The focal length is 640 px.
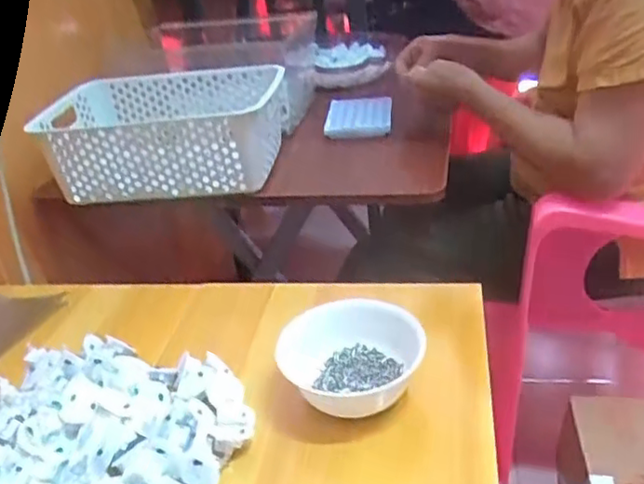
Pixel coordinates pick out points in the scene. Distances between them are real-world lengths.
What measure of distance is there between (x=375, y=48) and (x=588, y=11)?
54.2 cm

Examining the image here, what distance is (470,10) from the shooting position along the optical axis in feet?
4.85

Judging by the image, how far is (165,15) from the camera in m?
1.35

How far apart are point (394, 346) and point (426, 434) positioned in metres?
0.08

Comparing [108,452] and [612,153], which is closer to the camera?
[108,452]

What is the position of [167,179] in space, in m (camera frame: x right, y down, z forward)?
(-0.194, -0.079, 0.802)

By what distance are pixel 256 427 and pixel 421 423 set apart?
126 mm

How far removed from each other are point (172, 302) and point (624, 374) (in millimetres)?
969

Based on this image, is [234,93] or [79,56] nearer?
[234,93]

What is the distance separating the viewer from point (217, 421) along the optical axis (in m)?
0.49

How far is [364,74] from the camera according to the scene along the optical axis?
3.846ft

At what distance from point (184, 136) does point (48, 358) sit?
12.07 inches

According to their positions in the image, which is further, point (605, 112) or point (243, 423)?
point (605, 112)

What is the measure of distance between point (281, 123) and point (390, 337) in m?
0.50

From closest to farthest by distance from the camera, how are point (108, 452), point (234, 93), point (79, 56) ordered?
point (108, 452), point (234, 93), point (79, 56)

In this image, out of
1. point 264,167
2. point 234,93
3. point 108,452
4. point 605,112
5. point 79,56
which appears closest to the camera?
point 108,452

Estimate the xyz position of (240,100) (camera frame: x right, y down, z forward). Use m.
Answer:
(-0.120, -0.210, 0.940)

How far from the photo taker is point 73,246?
4.374 feet

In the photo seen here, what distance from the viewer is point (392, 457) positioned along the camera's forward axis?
0.47m

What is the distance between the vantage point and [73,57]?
43.92 inches

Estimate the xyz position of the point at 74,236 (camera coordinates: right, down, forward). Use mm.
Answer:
(-515, -11, 1325)

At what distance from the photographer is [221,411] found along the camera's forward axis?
0.50 meters

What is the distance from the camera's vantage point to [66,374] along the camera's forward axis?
55.2cm
